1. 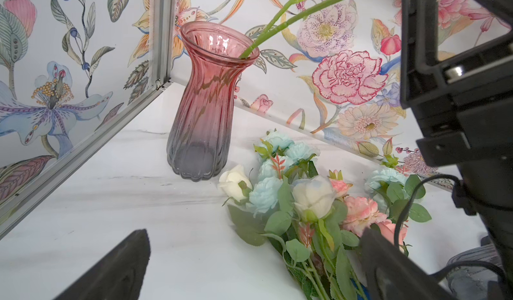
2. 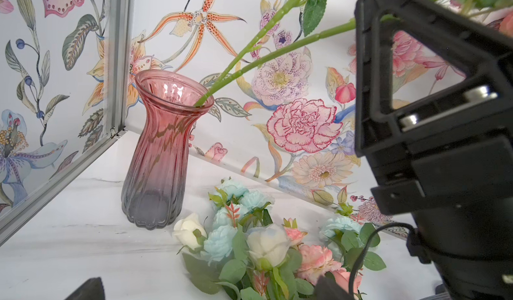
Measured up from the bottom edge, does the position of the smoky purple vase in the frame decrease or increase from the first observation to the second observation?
Decrease
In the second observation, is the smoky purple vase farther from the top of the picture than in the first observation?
Yes
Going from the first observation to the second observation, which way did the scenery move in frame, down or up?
Down
